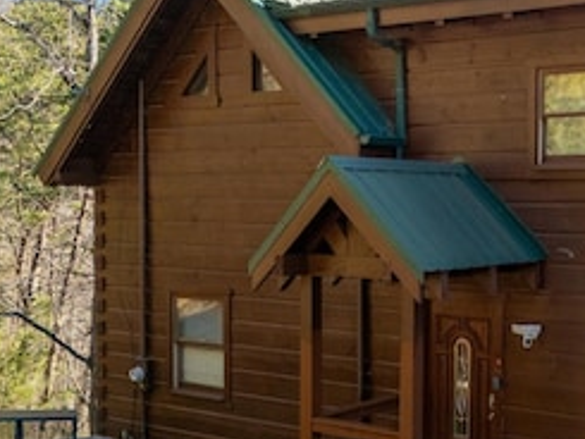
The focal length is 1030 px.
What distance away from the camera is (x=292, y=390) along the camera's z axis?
1147 centimetres

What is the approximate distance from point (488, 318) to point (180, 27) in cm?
532

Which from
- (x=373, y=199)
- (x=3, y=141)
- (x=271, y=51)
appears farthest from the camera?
(x=3, y=141)

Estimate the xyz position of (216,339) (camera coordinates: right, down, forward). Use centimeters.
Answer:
(-88, 143, 1243)

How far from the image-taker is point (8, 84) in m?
21.7

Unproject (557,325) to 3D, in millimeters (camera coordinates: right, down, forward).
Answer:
(2408, 963, 9187)

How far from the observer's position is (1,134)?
21.9 meters

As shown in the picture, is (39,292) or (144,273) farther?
(39,292)

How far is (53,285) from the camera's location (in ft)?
79.1

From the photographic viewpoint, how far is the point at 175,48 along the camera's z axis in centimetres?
1275

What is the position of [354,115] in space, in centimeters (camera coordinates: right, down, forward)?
(62, -101, 1025)

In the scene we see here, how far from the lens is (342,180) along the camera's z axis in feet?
27.4

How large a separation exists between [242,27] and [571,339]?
488 centimetres

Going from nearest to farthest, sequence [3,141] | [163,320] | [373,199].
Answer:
[373,199] → [163,320] → [3,141]

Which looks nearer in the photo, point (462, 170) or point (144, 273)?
point (462, 170)

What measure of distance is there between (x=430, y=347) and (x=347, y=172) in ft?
8.35

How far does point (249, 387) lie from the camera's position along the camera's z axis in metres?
12.0

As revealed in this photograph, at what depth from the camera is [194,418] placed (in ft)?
41.6

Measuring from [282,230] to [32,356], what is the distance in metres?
15.0

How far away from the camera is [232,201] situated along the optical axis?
12148 mm

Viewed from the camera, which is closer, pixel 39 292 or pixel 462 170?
pixel 462 170

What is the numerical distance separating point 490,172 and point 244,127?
338 centimetres

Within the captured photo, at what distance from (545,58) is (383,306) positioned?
3.05m
